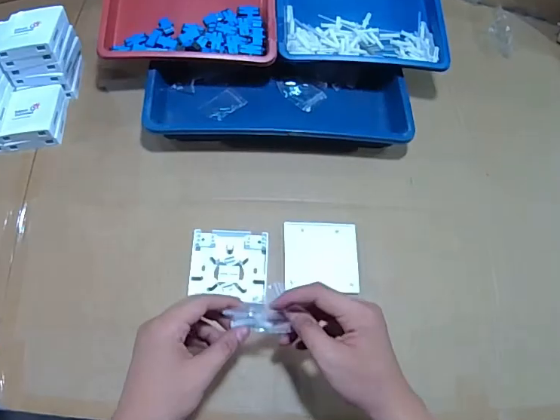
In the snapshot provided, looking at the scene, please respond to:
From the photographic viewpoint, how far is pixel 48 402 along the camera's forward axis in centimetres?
43.9

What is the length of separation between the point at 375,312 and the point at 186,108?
38.9cm

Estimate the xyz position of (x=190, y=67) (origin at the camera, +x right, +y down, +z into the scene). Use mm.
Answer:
(-123, -211, 649)

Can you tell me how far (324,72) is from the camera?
662 mm

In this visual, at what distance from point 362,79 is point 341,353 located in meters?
0.43

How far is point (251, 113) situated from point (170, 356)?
1.237ft

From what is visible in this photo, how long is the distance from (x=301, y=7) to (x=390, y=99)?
0.18 meters

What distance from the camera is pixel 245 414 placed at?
45.6cm

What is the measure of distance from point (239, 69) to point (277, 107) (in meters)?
0.08

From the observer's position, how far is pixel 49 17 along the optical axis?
0.56 meters

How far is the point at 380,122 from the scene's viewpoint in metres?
0.64

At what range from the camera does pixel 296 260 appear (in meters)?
0.53

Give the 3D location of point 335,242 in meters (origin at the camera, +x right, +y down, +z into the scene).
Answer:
(0.066, 0.038, 0.550)

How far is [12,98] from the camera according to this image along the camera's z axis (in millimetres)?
594

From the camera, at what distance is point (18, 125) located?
572mm

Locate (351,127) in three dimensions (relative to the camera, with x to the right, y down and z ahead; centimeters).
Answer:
(9.9, -11.5, 63.5)

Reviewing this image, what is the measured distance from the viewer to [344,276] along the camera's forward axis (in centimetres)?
53.3
